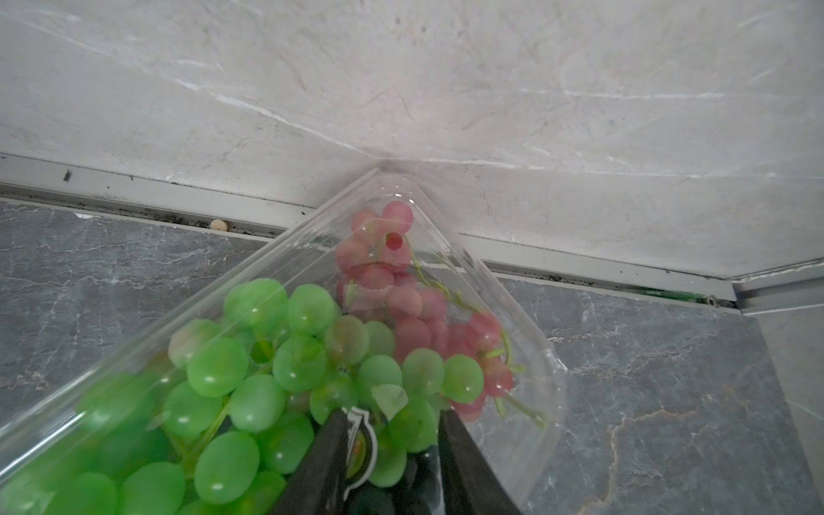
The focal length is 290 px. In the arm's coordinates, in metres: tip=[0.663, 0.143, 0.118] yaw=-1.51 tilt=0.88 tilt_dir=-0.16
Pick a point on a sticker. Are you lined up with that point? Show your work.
Sticker: at (363, 445)
Spot straight below the gripper: (360, 404)
Error right in the picture ≈ -0.013 m
Error up in the picture ≈ -0.002 m
Picture right, in the arm's axes = (cos(yaw), sin(yaw)) = (cos(-1.51), sin(-1.51)) = (0.061, -0.998)
Picture up, in the arm's axes = (-sin(yaw), cos(yaw)) = (0.998, 0.061)
Move = error right × picture right + error up × picture up = -0.013 × (0.061, -0.998) + (-0.002) × (0.998, 0.061) = (-0.003, 0.013) m
Goal = tip + move = (0.663, 0.143) + (-0.003, 0.013) = (0.660, 0.156) m
Length of the move = √((-0.003)² + 0.013²) = 0.013 m
Lined up (within 0.02 m)? 0.013 < 0.02, so yes
